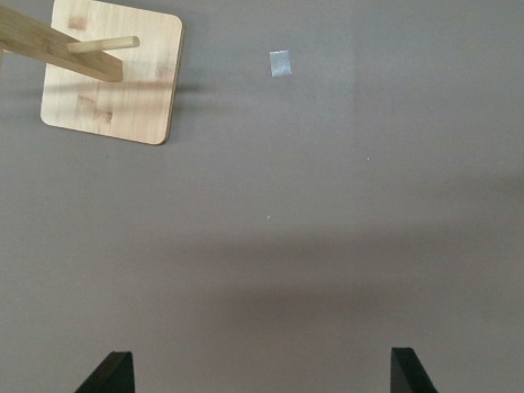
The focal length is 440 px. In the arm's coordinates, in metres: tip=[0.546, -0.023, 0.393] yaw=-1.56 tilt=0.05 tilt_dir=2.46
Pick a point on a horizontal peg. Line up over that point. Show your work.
Horizontal peg: at (120, 43)
Where the gripper would land: (295, 204)
Gap right in the image ≈ -0.147 m
Gap up in the image ≈ 0.170 m
Image right, in the arm's axes = (cos(yaw), sin(yaw)) = (cos(-1.56), sin(-1.56)) = (0.011, -1.000)
Image up, in the arm's axes = (-sin(yaw), cos(yaw)) = (1.000, 0.011)
Move = gap right × image right + gap up × image up = -0.147 × (0.011, -1.000) + 0.170 × (1.000, 0.011) = (0.168, 0.149) m
New position = tip + move = (0.546, -0.023) + (0.168, 0.149) = (0.714, 0.126) m
Length of the move = √(0.168² + 0.149²) = 0.225 m
Already lined up (within 0.02 m)? 0.225 ≥ 0.02, so no
